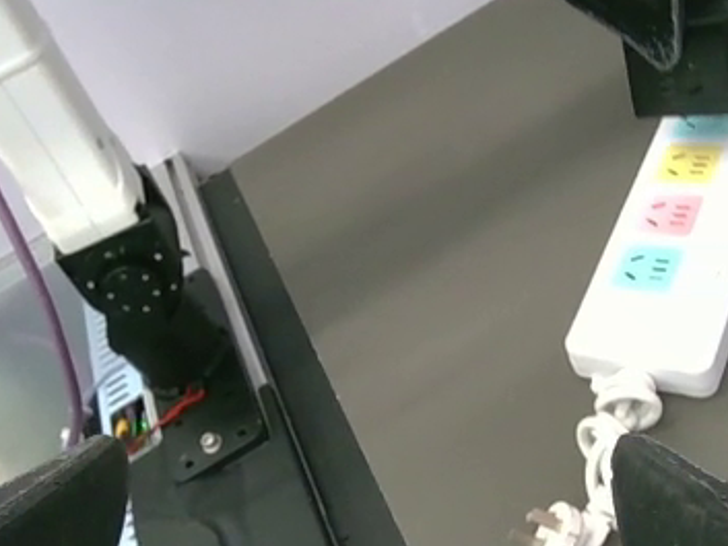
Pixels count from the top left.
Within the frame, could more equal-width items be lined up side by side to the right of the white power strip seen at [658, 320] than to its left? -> No.
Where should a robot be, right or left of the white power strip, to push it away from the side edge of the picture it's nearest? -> Right.
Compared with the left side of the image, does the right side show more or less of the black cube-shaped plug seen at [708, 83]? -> More.
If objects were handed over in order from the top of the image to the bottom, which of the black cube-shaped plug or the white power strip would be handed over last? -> The white power strip.
